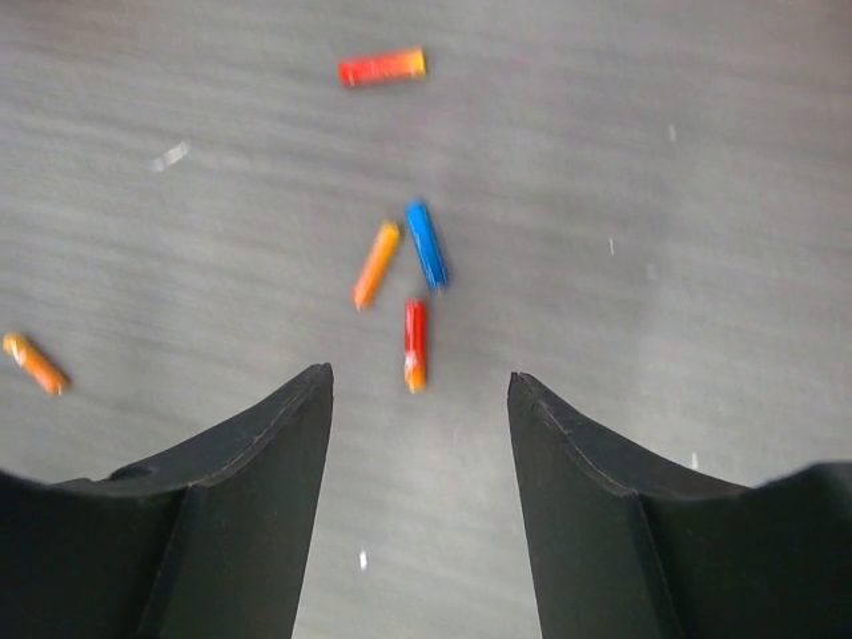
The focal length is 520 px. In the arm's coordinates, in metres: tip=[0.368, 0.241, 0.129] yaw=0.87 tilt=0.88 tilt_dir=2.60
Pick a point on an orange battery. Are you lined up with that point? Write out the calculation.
Orange battery: pixel (401, 65)
Spot straight below the gripper: (464, 354)
Offset right in the image: about -0.028 m
Offset up in the image: about 0.139 m
Image right, in the arm's axes = (cos(yaw), sin(yaw)) = (cos(0.87), sin(0.87)) = (0.645, 0.764)
Image up, in the arm's axes = (-sin(yaw), cos(yaw)) = (-0.764, 0.645)
Move = offset right * image right + offset up * image up = -0.028 * (0.645, 0.764) + 0.139 * (-0.764, 0.645) = (-0.124, 0.068) m
Goal = tip + move = (0.368, 0.241) + (-0.124, 0.068) = (0.244, 0.309) m
Distance to move = sqrt((-0.124)^2 + 0.068^2) = 0.141 m
Lined up (within 0.02 m)? 0.141 >= 0.02, so no
